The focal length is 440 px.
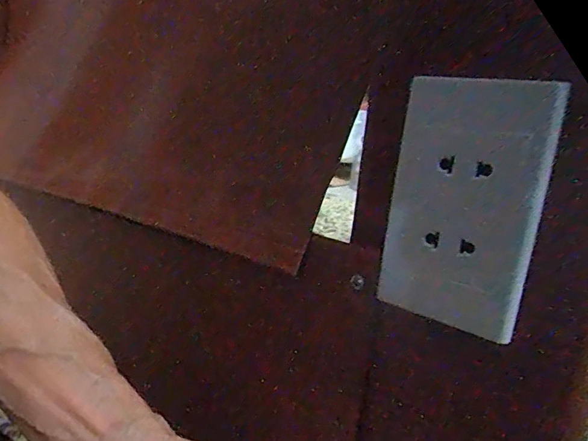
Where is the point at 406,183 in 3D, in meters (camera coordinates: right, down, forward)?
(0.062, -0.020, 0.243)

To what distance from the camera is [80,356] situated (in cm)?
27.3

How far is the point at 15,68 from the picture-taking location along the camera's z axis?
607mm

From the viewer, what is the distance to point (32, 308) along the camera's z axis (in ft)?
0.899

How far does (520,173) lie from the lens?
0.642ft

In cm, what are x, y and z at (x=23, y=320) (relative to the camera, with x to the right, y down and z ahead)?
(-16.5, 6.1, 26.9)

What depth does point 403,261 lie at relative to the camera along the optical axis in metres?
0.238

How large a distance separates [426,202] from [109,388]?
217mm

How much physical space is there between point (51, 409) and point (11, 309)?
0.065 metres

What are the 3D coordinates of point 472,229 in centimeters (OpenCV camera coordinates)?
(8.7, 0.5, 21.4)

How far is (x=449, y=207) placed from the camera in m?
0.225

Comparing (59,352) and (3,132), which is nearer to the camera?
(59,352)

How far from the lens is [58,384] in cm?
25.9

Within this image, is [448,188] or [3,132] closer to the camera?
[448,188]

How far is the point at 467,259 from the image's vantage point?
0.218m

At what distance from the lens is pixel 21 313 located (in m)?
0.270

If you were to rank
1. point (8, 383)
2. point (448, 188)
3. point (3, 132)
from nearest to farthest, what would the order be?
1. point (448, 188)
2. point (8, 383)
3. point (3, 132)

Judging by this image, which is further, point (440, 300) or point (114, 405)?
point (114, 405)

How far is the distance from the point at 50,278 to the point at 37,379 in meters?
0.070

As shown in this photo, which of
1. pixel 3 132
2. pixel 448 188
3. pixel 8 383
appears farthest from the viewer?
pixel 3 132

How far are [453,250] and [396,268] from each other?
0.033 meters

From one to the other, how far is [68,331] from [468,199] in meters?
0.249

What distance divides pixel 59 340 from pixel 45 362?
0.047 ft
